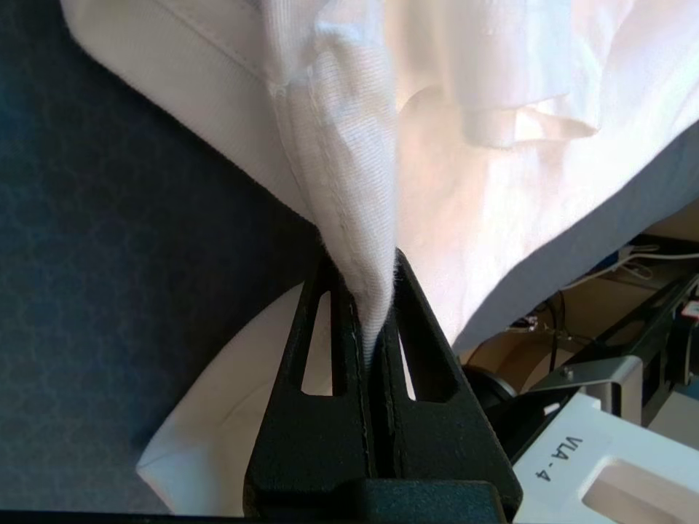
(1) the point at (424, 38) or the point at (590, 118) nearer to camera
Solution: The point at (424, 38).
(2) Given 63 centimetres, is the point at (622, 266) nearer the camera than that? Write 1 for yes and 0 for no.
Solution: 0
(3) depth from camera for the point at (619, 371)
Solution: 50.1 centimetres.
